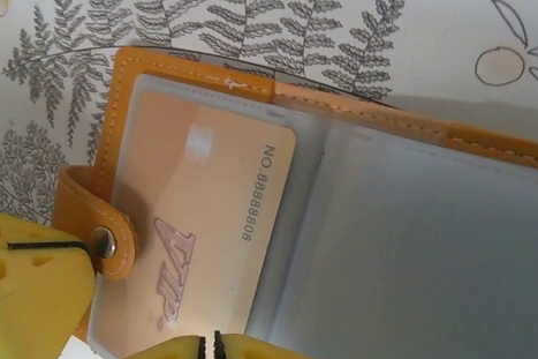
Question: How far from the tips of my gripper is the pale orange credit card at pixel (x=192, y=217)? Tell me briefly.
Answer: My estimate: 0.041 meters.

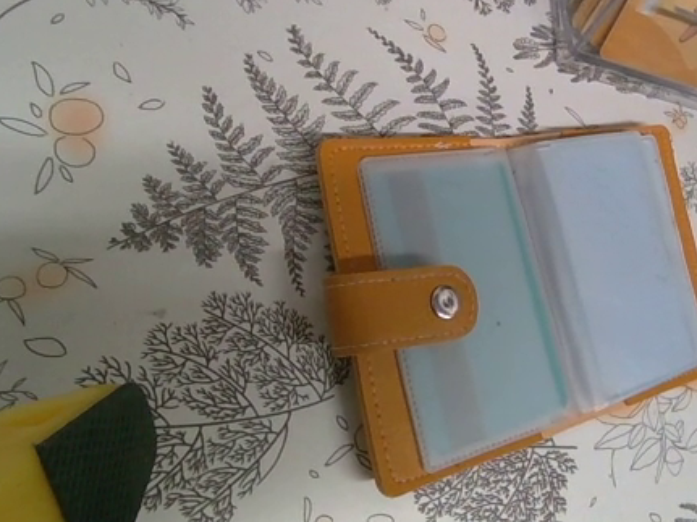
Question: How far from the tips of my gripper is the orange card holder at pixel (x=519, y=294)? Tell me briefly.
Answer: My estimate: 0.119 meters.

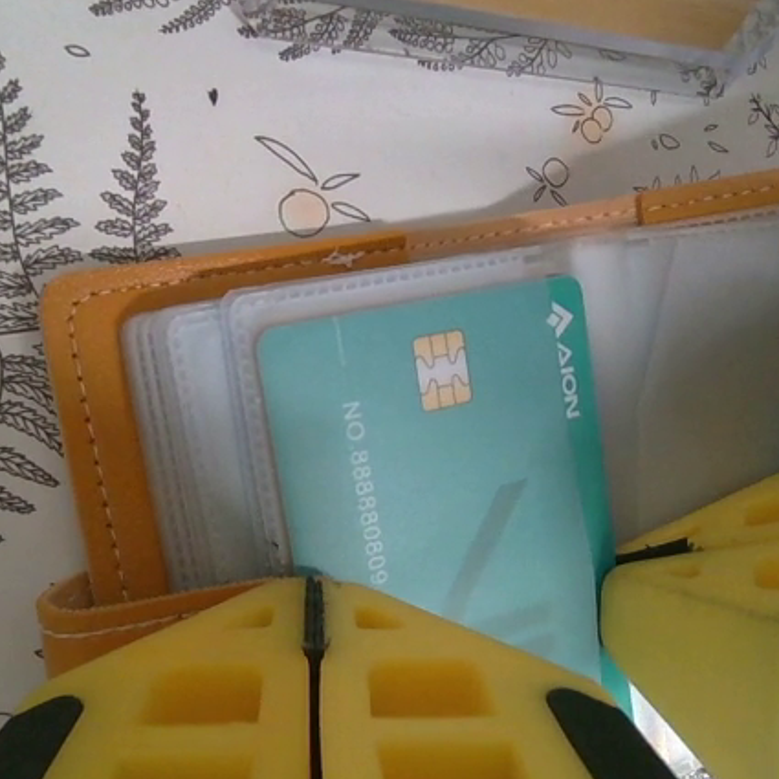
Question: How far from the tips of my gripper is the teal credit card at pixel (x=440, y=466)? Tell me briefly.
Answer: My estimate: 0.029 meters.

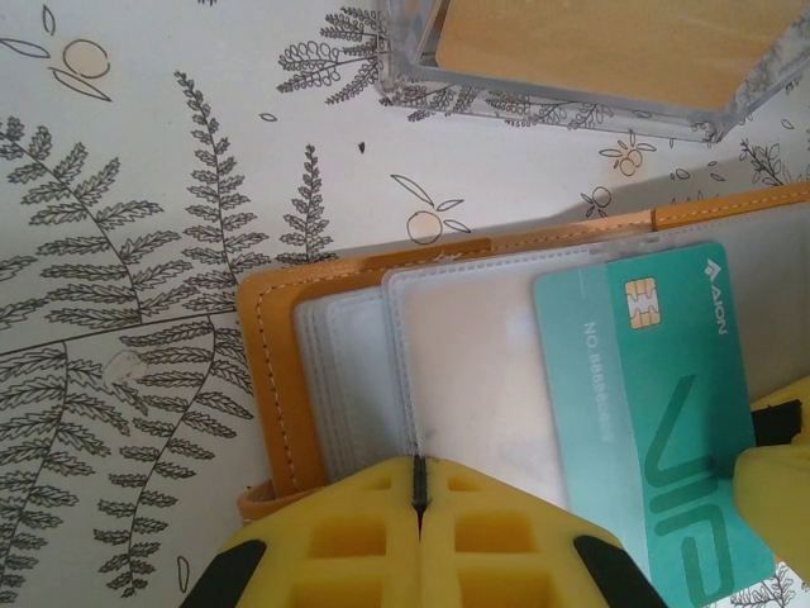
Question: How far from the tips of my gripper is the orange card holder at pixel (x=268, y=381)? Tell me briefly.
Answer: My estimate: 0.035 meters.

